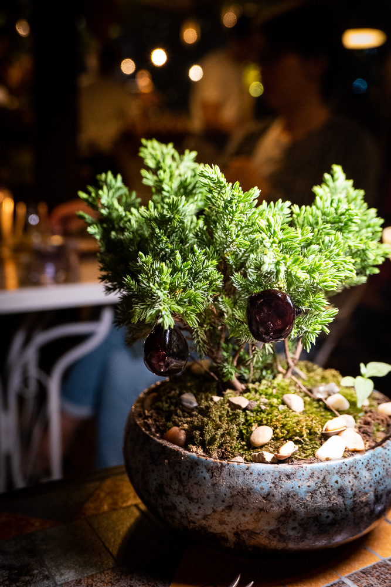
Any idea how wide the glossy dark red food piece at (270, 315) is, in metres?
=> 0.026 meters
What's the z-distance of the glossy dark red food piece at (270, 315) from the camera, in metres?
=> 0.390 meters
